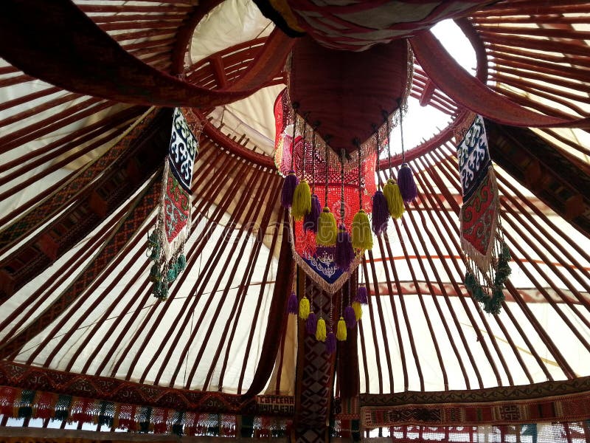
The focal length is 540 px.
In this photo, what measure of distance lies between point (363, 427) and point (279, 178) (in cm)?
290

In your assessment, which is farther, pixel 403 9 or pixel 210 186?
pixel 210 186

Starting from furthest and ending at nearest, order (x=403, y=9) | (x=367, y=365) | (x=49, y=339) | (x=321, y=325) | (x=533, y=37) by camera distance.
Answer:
(x=367, y=365) > (x=49, y=339) > (x=321, y=325) > (x=533, y=37) > (x=403, y=9)

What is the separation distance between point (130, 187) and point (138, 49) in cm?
91

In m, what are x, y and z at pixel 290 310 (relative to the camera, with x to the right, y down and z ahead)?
(-0.03, 0.70, 4.28)

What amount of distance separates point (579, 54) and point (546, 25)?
303 millimetres

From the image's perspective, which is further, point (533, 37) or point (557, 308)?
point (557, 308)

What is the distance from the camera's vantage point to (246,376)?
622 centimetres

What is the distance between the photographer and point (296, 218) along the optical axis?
116 inches

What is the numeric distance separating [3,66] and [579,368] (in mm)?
5343

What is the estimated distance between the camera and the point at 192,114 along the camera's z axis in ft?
12.8

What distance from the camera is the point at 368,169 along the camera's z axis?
13.1ft

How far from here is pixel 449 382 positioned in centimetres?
590

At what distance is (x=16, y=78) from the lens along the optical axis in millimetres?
2994

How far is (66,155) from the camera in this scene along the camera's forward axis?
3.96 m

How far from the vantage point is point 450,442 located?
555cm

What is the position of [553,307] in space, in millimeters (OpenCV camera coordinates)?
(2313, 769, 4840)

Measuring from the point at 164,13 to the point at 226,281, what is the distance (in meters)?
3.17

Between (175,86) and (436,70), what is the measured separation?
146cm

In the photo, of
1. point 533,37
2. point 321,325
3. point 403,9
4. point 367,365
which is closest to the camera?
point 403,9

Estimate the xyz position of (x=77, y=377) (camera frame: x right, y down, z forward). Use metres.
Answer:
(-2.15, 1.54, 5.33)

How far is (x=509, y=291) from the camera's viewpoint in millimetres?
4926

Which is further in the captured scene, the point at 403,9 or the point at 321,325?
the point at 321,325
